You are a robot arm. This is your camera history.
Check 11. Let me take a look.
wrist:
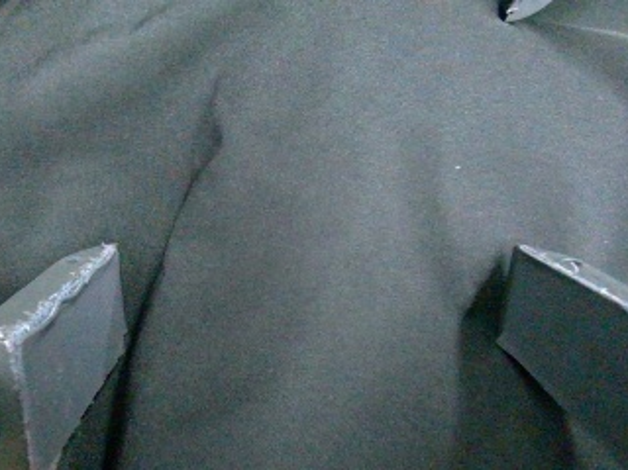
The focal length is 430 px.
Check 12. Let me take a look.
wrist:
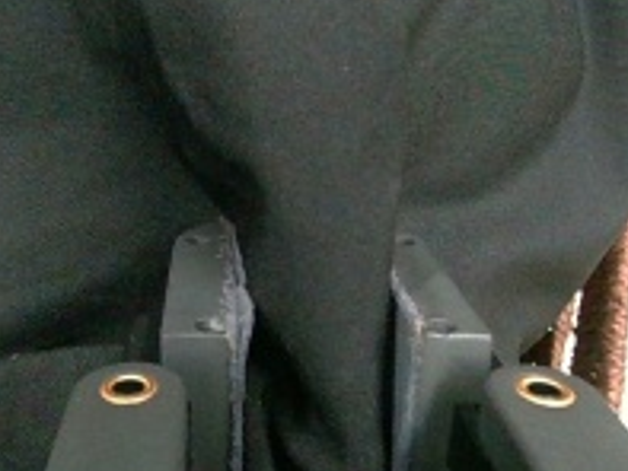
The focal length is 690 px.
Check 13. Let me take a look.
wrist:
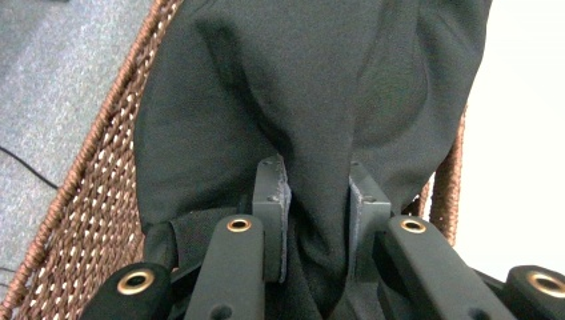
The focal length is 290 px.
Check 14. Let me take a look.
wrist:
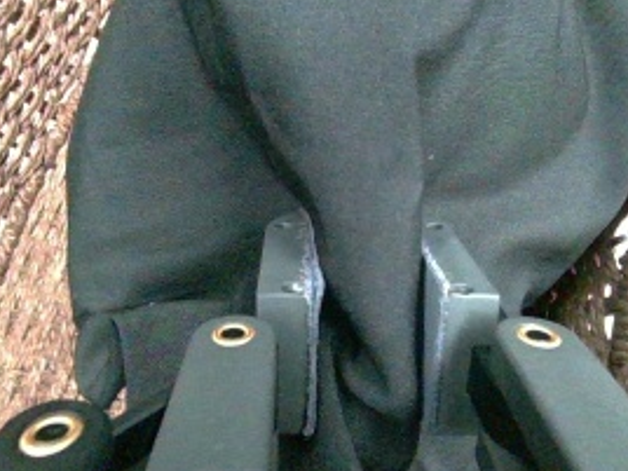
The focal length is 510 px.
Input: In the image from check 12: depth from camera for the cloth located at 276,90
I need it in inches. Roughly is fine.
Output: about 3in
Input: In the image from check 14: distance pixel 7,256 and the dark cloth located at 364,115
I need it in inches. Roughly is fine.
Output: about 9in
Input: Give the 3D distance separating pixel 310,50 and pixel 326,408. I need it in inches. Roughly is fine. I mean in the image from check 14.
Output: about 2in
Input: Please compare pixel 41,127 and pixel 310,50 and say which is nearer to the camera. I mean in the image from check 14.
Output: pixel 310,50
